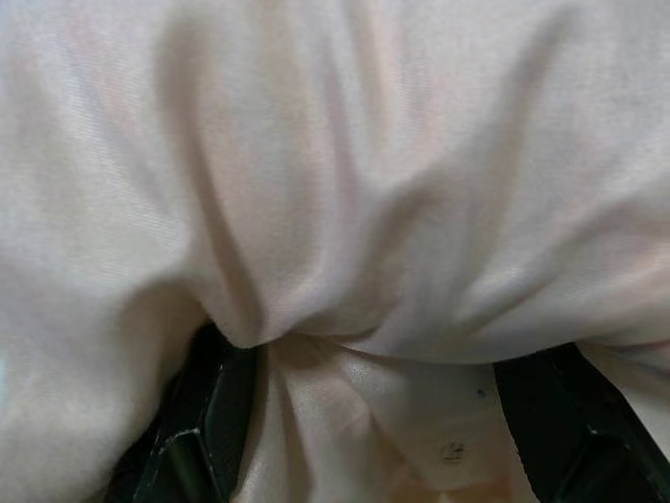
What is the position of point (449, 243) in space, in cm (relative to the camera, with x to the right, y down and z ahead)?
(1.7, 0.0, 6.1)

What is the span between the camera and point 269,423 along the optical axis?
0.300 ft

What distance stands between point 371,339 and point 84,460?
4.8 centimetres

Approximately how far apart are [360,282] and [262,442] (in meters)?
0.049

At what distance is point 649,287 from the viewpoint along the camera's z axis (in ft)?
0.197

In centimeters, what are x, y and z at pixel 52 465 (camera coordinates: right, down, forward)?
(-4.1, 3.2, 6.1)

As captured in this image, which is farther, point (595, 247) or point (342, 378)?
point (342, 378)

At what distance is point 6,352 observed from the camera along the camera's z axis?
0.064 m

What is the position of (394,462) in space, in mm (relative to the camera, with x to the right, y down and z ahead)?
(16, 56, 109)

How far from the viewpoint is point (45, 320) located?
2.42 inches

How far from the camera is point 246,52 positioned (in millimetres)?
57

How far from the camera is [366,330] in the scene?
0.246 ft

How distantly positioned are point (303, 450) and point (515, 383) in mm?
50

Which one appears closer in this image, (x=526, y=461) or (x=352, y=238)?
(x=352, y=238)

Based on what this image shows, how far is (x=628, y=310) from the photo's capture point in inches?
2.42

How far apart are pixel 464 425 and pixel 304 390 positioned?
0.040 meters

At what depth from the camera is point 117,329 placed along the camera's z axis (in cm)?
6.0

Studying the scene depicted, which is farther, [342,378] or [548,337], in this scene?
[342,378]

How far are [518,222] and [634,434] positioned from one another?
0.037 metres

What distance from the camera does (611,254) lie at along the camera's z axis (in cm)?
6.1
